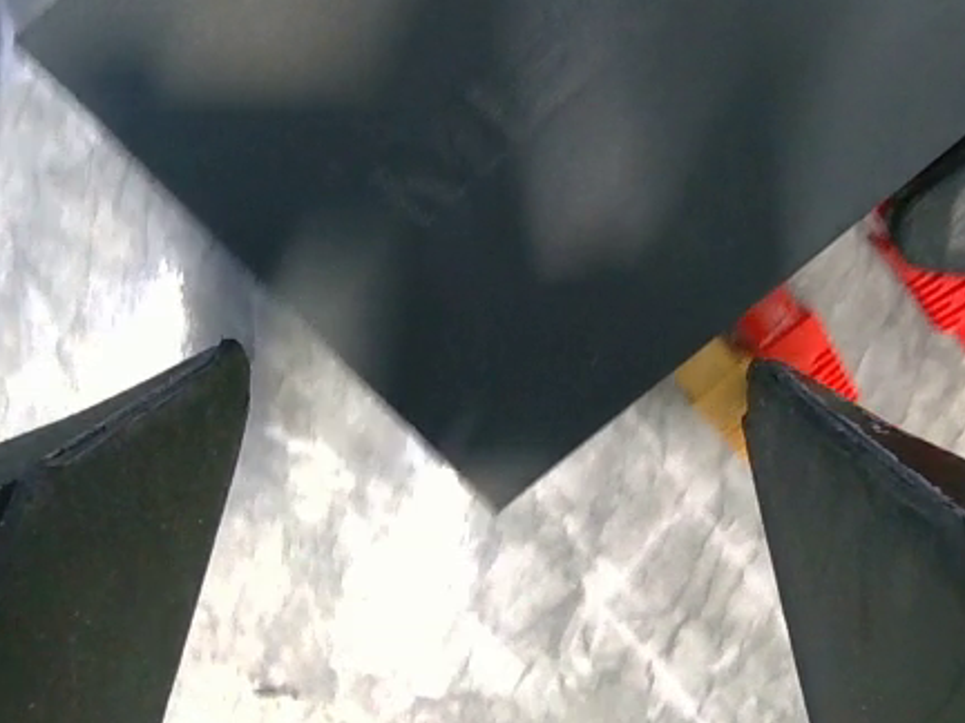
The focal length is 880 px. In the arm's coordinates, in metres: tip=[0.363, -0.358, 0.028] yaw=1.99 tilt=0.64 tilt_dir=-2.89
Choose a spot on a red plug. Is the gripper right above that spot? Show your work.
Red plug: at (782, 331)
Spot straight below the gripper: (493, 372)
Offset right in the image ~ 0.052 m
Offset up in the image ~ 0.005 m
Image right, in the arm's axes = (cos(yaw), sin(yaw)) = (cos(1.99), sin(1.99)) = (-0.407, 0.913)
Image up, in the arm's axes = (-sin(yaw), cos(yaw)) = (-0.913, -0.407)
Move = offset right * image right + offset up * image up = 0.052 * (-0.407, 0.913) + 0.005 * (-0.913, -0.407) = (-0.026, 0.045) m
Target = tip + move = (0.363, -0.358) + (-0.026, 0.045) = (0.337, -0.313) m
Length of the move = sqrt((-0.026)**2 + 0.045**2) = 0.052 m
Lined up (within 0.02 m)? 0.052 >= 0.02, so no
